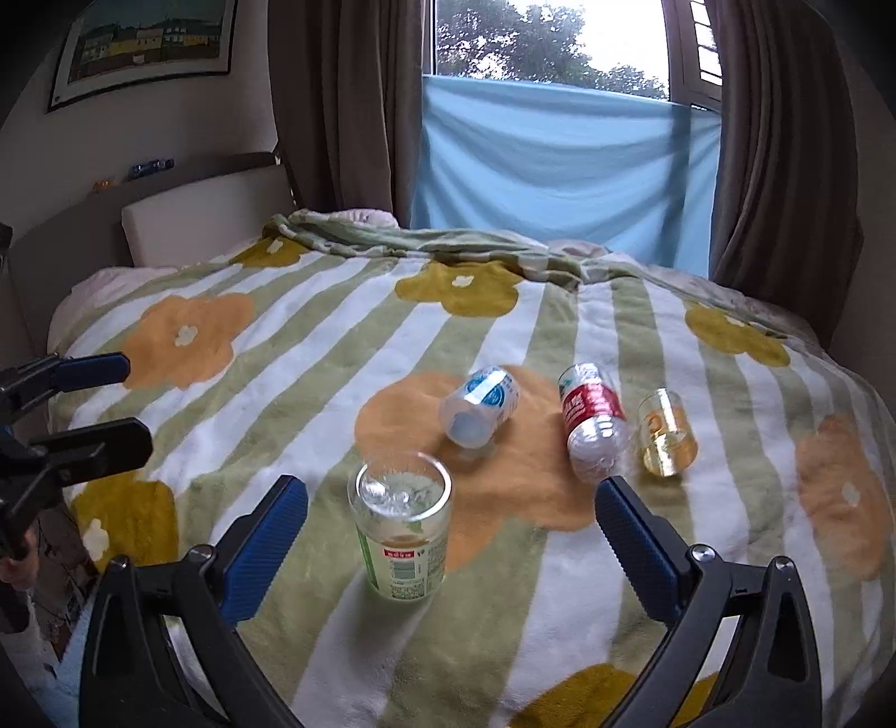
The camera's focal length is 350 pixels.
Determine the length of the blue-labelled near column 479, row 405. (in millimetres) Looks like 92 mm.
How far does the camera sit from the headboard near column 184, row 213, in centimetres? I'd estimate 69.7 cm.
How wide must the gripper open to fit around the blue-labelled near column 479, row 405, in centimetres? About 5.4 cm across.
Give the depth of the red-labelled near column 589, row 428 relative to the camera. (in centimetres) The red-labelled near column 589, row 428 sits about 28.5 cm away.
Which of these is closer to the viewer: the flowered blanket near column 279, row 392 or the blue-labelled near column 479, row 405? The closer one is the blue-labelled.
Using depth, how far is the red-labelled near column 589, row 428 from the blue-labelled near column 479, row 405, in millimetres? Around 104 mm, point to point.
